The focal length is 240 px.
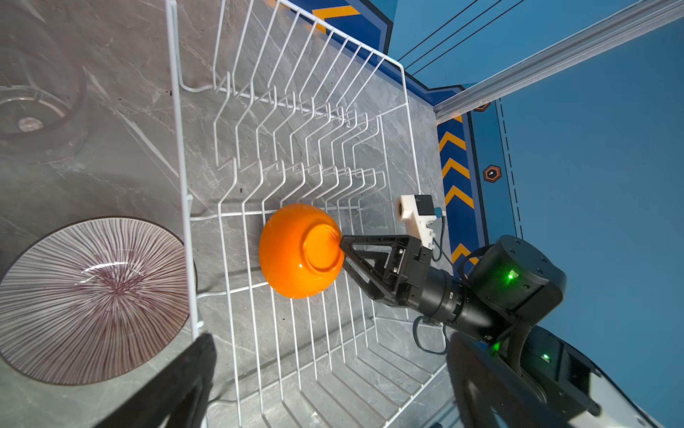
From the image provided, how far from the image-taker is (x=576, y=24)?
1.644 feet

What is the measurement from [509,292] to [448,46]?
0.52 meters

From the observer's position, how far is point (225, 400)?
27.1cm

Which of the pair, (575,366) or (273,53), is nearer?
(575,366)

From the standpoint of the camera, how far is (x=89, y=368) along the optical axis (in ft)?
0.61

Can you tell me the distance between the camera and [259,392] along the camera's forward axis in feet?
0.95

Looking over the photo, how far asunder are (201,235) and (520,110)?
2.529ft

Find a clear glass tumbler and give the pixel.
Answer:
(33, 107)

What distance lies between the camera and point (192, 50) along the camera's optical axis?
0.30 m

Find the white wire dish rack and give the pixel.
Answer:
[181,148]

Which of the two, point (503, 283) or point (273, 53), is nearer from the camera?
point (503, 283)

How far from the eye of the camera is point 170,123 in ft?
0.90

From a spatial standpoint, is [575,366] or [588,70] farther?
[588,70]

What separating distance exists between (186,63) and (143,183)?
0.488 ft

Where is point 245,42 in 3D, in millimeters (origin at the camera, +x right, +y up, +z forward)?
(-128, 227, 349)

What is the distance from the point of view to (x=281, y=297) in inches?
12.95

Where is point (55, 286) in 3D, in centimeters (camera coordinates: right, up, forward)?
(-23.5, -6.1, 20.3)

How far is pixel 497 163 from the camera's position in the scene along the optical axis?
65.2 centimetres

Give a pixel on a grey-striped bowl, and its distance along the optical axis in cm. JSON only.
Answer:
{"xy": [93, 296], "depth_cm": 21.9}

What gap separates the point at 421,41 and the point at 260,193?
478mm
